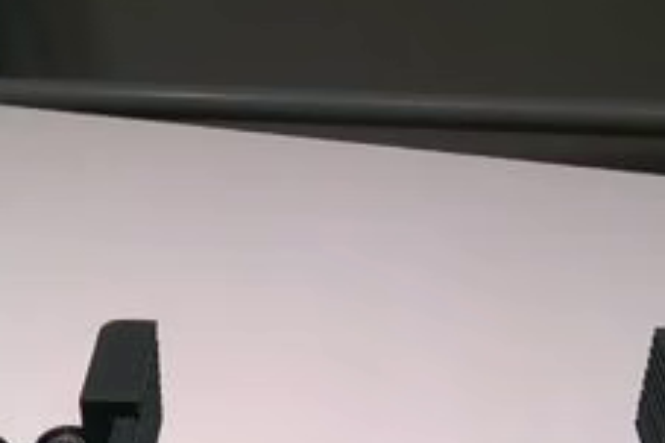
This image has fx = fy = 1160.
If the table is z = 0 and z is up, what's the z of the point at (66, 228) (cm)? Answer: It's 0 cm up.
